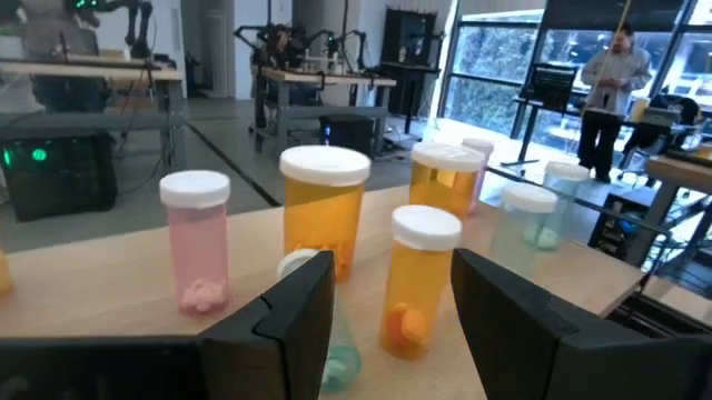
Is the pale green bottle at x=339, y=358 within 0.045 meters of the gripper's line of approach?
No

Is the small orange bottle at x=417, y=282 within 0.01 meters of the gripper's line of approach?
No

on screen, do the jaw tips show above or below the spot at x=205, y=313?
Above

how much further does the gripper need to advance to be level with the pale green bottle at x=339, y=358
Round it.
2 centimeters

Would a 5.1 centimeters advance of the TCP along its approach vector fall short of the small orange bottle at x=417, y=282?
No

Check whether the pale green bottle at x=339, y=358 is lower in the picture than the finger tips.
Yes

